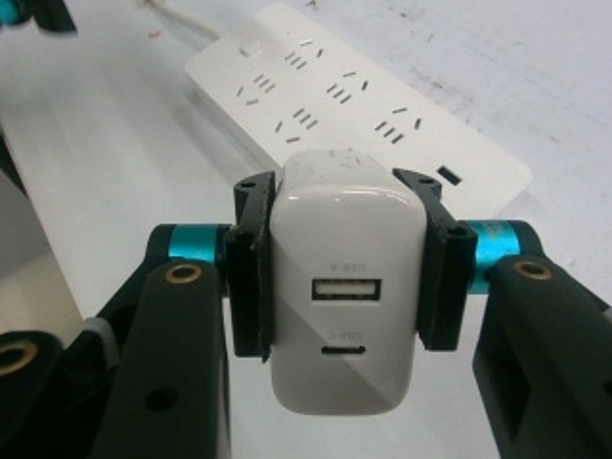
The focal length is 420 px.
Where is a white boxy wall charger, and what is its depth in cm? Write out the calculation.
Position in the image: (349, 215)
Opposite edges: (274, 283), (417, 283)
Size in pixels = 417 - 274 = 143 px
Real size ≈ 3.2 cm
Distance = focal length · real size / size in pixels = 420 · 3.2 / 143 = 9.4 cm
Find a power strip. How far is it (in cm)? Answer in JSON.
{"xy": [301, 96], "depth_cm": 24.3}
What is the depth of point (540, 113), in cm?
23.9
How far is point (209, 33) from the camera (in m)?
0.34
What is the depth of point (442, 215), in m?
0.10
